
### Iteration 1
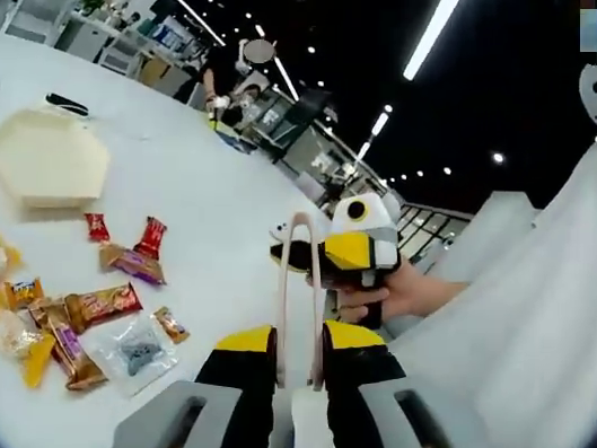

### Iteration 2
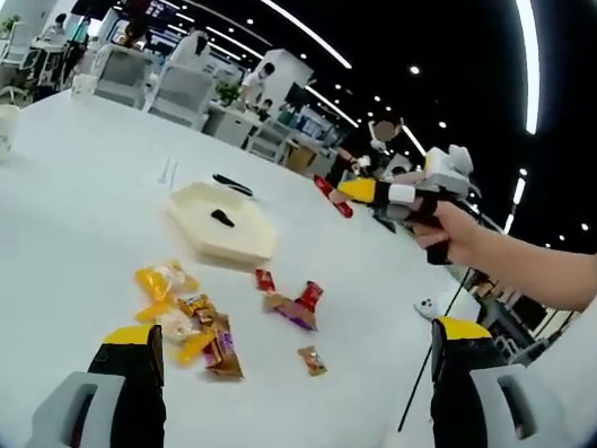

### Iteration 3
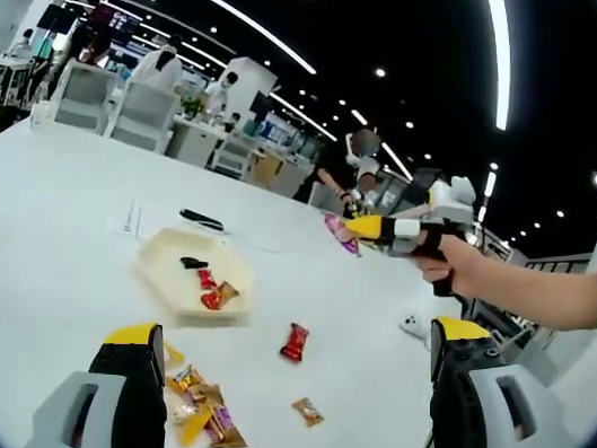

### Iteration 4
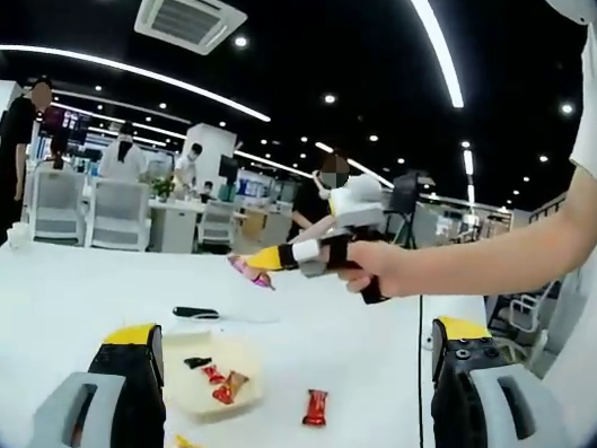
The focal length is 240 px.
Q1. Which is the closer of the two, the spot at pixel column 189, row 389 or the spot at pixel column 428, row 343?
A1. spot at pixel column 189, row 389

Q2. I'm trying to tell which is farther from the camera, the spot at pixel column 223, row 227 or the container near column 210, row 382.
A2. spot at pixel column 223, row 227

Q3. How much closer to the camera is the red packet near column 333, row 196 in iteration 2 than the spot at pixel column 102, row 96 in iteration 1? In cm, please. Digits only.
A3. 11.9

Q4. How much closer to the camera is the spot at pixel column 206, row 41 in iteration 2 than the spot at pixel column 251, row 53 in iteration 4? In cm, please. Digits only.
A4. 93.3

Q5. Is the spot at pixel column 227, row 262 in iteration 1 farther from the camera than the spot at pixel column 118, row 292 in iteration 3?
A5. yes

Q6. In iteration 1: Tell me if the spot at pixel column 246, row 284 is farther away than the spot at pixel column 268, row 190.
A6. no

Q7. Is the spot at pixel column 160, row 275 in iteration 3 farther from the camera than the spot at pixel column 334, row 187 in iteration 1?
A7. no

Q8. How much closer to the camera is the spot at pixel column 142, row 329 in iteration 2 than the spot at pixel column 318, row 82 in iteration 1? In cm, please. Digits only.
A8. 492.0

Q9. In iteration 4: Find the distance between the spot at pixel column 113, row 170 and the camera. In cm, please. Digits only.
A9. 161.4

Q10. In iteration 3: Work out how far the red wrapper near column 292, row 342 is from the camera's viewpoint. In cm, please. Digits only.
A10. 35.2

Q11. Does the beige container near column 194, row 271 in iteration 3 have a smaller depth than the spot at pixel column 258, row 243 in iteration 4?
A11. yes

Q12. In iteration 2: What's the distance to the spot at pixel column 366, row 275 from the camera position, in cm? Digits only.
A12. 61.6

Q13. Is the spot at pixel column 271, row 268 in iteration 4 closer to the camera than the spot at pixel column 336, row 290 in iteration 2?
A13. yes

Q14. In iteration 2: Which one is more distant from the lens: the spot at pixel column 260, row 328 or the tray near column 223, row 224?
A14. tray near column 223, row 224

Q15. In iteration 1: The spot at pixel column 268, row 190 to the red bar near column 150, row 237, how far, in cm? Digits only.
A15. 77.9

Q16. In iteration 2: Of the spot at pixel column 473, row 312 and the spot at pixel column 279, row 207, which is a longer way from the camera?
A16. spot at pixel column 473, row 312

